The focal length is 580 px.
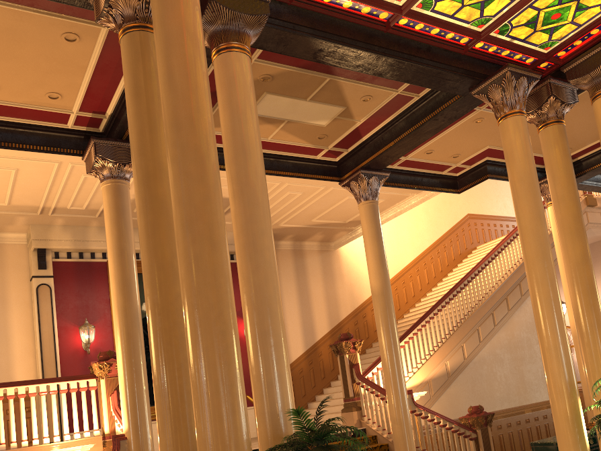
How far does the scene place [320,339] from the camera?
1488 cm

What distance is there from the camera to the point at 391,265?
664 inches

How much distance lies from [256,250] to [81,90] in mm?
3760

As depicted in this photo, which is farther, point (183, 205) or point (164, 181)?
point (164, 181)

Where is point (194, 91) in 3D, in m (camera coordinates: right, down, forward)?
(-0.73, -0.91, 4.29)

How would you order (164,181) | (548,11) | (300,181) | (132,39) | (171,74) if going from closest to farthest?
(171,74)
(164,181)
(132,39)
(548,11)
(300,181)

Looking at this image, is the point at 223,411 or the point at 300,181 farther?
the point at 300,181

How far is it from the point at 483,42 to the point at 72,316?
356 inches

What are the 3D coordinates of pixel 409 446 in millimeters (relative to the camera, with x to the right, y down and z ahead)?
(1820, 3568, 9001)

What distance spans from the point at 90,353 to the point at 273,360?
821cm

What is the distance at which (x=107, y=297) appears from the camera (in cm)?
1239

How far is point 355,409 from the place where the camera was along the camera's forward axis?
33.3 feet

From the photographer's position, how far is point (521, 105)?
770cm

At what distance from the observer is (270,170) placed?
32.6 feet

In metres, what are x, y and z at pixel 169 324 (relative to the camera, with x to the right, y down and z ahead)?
(-1.00, 0.76, 4.49)

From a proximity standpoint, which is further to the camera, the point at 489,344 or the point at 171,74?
the point at 489,344

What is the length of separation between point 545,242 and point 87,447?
20.5ft

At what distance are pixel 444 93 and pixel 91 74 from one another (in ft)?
15.1

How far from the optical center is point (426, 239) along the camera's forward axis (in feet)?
58.8

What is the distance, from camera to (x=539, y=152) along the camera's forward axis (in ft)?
37.4

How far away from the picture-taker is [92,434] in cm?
1130

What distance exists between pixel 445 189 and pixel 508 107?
14.2 ft

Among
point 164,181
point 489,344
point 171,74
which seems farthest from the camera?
point 489,344
